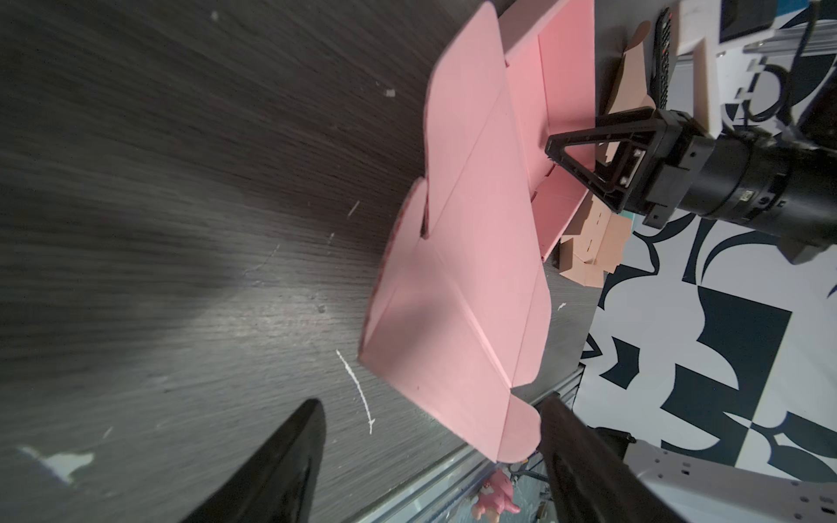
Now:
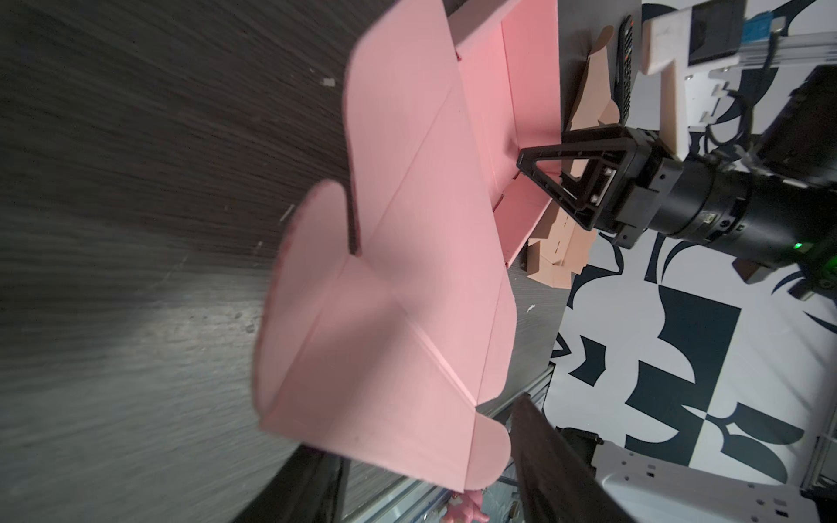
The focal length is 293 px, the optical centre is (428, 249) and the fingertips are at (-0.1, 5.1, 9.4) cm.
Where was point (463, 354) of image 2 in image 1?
[502, 337]
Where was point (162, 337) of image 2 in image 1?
[259, 311]
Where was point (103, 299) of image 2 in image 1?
[222, 277]
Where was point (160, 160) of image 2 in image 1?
[264, 164]
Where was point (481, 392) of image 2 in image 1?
[516, 376]
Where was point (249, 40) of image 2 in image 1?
[331, 61]
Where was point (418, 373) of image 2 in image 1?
[465, 345]
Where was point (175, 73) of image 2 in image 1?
[278, 92]
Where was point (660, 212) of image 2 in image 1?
[692, 190]
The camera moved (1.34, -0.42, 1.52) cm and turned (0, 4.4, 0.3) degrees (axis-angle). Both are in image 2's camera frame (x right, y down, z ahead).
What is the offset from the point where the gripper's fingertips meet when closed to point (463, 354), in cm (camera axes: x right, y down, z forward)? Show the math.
In image 1: (502, 337)
Lens distortion: small
With the camera's turn undone = (502, 337) rotated by (0, -4.4, -0.3) degrees = (479, 335)
Parallax in y = 335 - 354 = -19 px
Pixels from centre = 335 - 249 = 86 px
Depth = (focal length * move down - pixels from centre * move ahead) / parallax = (293 * (-0.42) - 86 * 1.52) / (-19) = (-123.06 - 130.72) / (-19) = -253.78 / (-19) = 13.4 cm
Right of the camera ≈ 1.6 cm
Down from the camera ≈ 4.5 cm
From the fingertips = (right, down, depth) - fingertips = (1.6, 4.5, 13.4) - (-0.1, 5.1, 9.4) = (1.7, -0.6, 4.0) cm
If I closed now, would that point be between the fingertips? no
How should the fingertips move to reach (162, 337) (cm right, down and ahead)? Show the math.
In image 1: (259, 311)
Lens distortion: small
With the camera's turn undone = (259, 311) rotated by (0, -4.4, -0.3) degrees = (228, 315)
Parallax in x = 228 - 162 = 66 px
Pixels from centre = 228 - 428 = -200 px
Depth = (focal length * move right - pixels from centre * move ahead) / parallax = (293 * 1.34 - (-200) * 1.52) / 66 = (392.62 - (-304)) / 66 = 696.62 / 66 = 10.6 cm
Right of the camera ≈ -9.7 cm
Down from the camera ≈ 3.0 cm
From the fingertips = (right, down, depth) - fingertips = (-9.7, 3.0, 10.6) - (-0.1, 5.1, 9.4) = (-9.6, -2.1, 1.2) cm
If I closed now, would that point be between the fingertips? no
